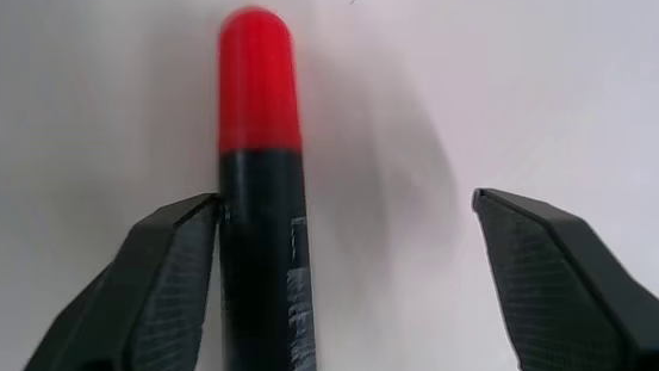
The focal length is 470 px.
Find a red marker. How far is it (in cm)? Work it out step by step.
Position in the image: (260, 227)
Edge pixels: (220, 234), (307, 228)
Size in pixels = √((307 − 220)² + (234 − 228)²) = 87 px
Actual size ≈ 1.7 cm
Depth = focal length × actual size / size in pixels = 470 × 1.7 / 87 = 9.2 cm
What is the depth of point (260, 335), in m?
0.087
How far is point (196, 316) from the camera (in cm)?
8.2
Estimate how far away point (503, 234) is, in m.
0.089
